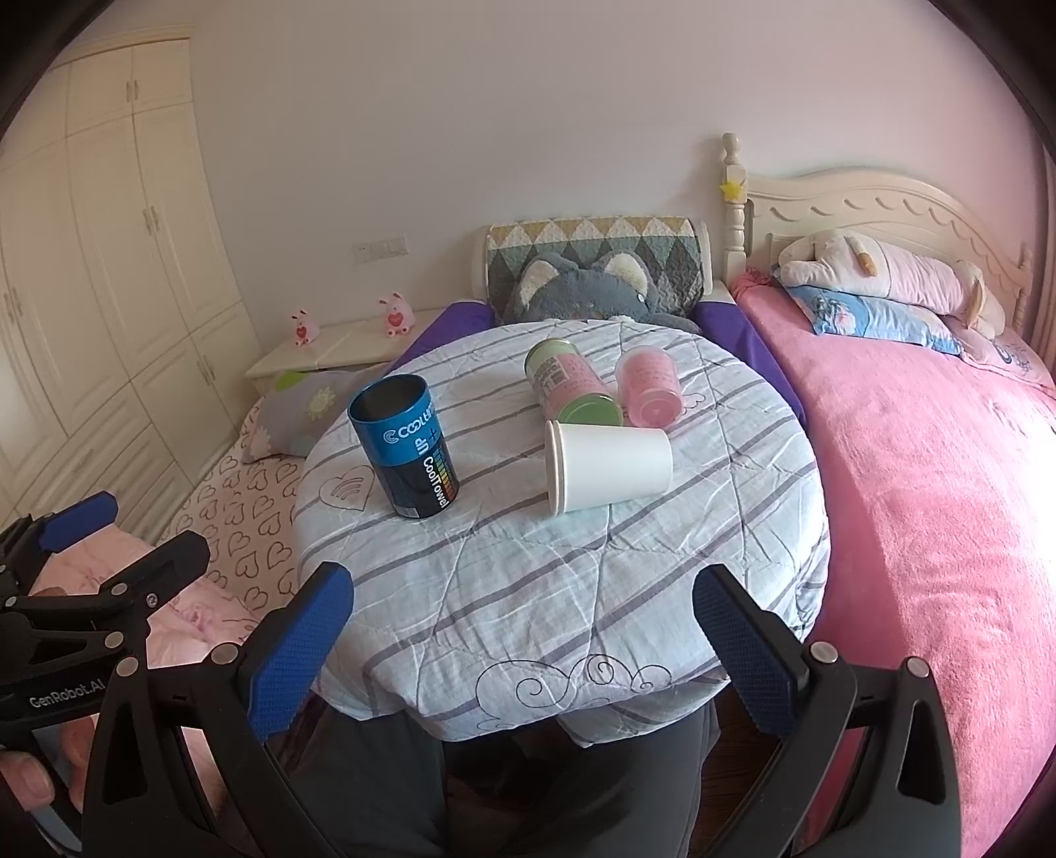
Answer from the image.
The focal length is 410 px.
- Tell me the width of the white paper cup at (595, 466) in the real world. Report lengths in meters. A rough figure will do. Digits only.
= 0.06
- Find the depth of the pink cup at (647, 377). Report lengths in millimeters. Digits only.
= 369
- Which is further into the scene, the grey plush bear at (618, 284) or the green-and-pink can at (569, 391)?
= grey plush bear
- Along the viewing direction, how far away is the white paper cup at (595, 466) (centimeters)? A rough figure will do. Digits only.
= 29
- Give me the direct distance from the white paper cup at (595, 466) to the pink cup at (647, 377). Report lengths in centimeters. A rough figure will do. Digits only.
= 13
